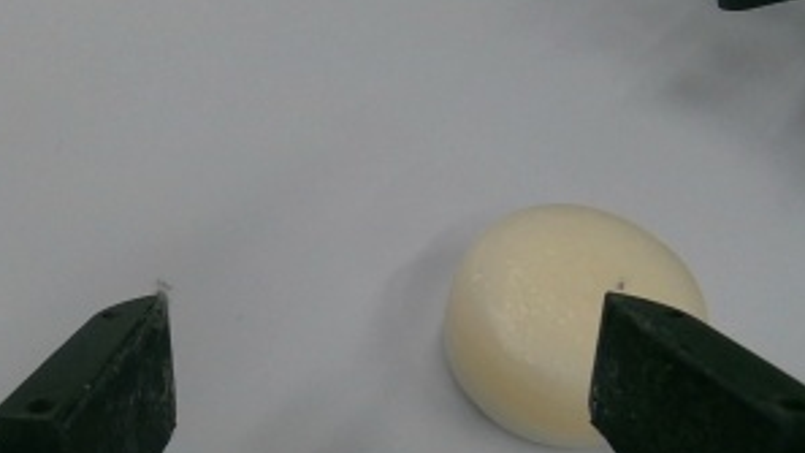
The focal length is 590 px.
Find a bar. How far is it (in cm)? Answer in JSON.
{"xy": [567, 321], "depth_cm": 14.4}
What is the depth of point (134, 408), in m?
0.082
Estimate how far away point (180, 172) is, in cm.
22.2
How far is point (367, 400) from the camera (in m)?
0.170
